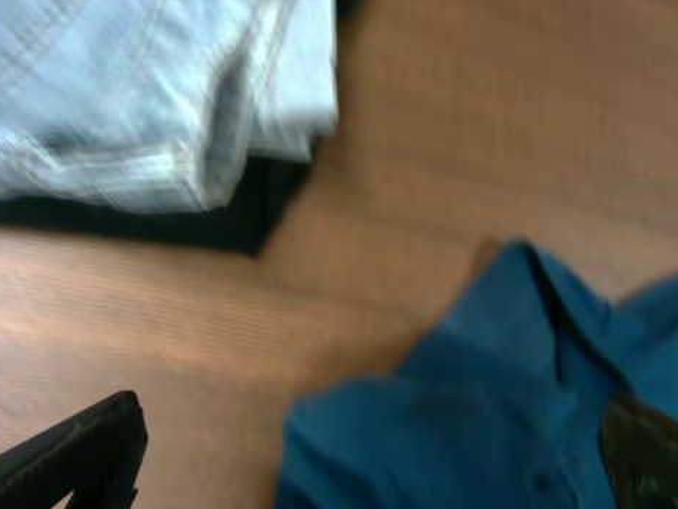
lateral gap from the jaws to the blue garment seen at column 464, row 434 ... right: 4.9 centimetres
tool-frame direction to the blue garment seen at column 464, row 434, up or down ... down
